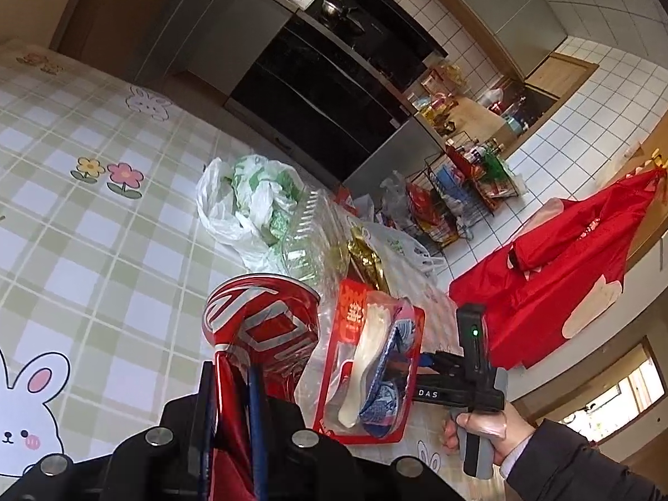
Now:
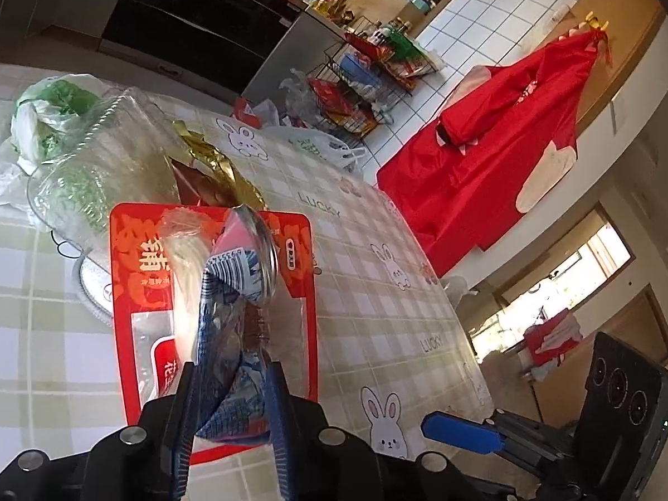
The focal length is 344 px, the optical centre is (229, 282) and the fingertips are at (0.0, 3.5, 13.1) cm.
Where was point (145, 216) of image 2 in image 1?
[355, 289]
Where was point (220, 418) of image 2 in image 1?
[373, 408]
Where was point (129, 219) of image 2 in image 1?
[348, 289]
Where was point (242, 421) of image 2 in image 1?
[381, 414]
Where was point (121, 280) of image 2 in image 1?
[338, 321]
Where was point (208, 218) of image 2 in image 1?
[389, 299]
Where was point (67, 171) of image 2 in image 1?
[303, 244]
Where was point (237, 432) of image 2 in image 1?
[377, 420]
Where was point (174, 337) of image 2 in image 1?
[353, 361]
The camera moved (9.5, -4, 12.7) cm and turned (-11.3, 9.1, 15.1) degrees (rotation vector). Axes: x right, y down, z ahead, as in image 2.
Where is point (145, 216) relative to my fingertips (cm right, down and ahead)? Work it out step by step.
Same point in image 1: (355, 289)
Lens distortion: too large to triangulate
Depth ~ 16.4 cm
Right of the camera ~ -4.2 cm
Down from the camera ~ -3.3 cm
Offset = (right, down, depth) - fingertips = (-4.2, -3.3, 16.4) - (0.0, 3.5, 13.1) = (-4.2, -6.8, 3.3) cm
Is that point where the fingertips would close? no
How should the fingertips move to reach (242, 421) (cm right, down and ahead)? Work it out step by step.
Same point in image 1: (381, 414)
Lens distortion: too large to triangulate
Depth ~ 15.3 cm
Right of the camera ~ 0.6 cm
Down from the camera ~ 6.5 cm
Offset = (right, down, depth) - fingertips = (0.6, 6.5, 15.3) - (0.0, 3.5, 13.1) = (0.6, 3.0, 2.2) cm
Is that point where the fingertips would close? no
